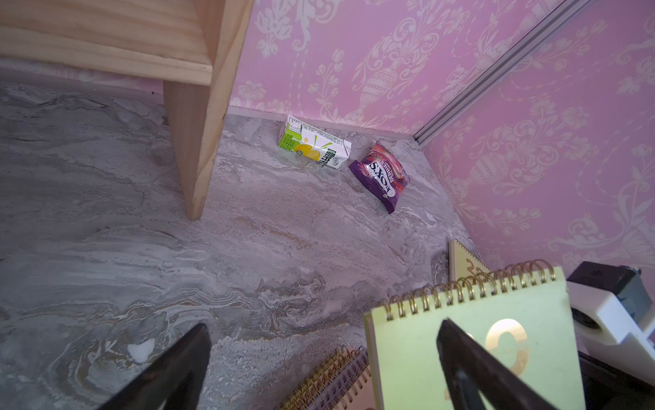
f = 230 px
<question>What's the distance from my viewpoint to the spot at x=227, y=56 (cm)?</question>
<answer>14 cm</answer>
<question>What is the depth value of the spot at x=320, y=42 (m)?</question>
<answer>0.40 m</answer>
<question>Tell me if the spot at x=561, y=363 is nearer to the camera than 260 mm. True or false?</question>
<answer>true</answer>
